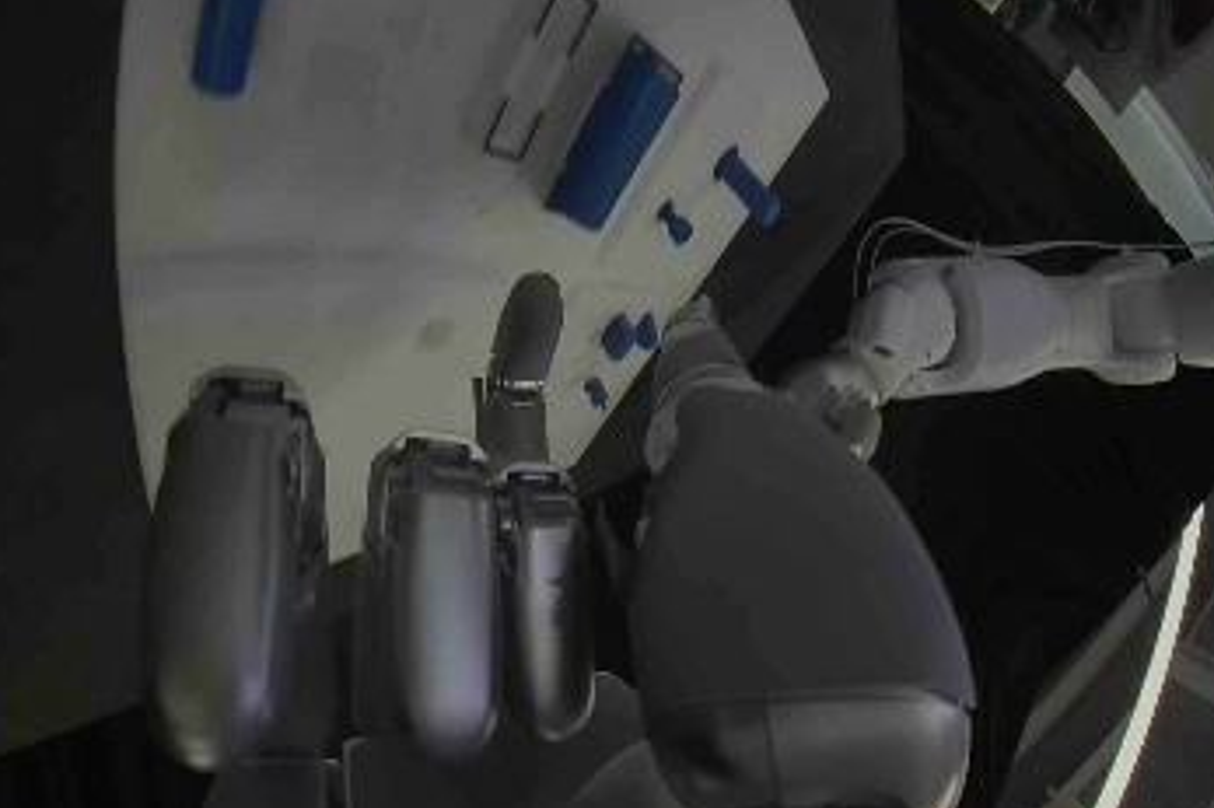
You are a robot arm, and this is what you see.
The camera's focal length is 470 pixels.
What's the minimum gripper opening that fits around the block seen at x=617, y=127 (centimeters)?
2.7

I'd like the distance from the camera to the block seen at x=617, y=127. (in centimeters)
17.1

